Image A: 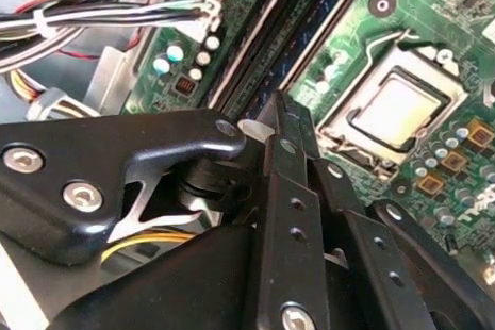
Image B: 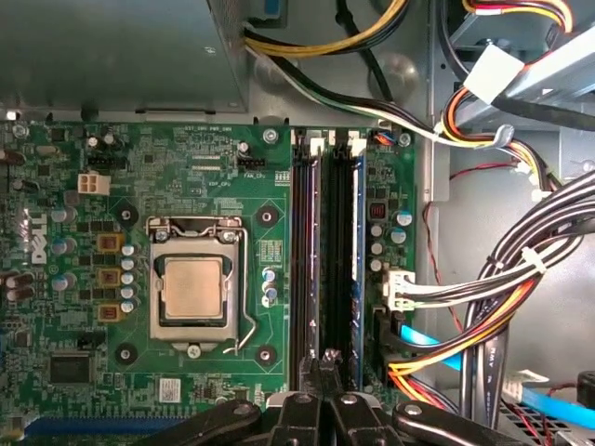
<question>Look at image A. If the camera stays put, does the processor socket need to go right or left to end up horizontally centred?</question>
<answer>Left.</answer>
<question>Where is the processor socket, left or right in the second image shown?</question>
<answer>Left.</answer>
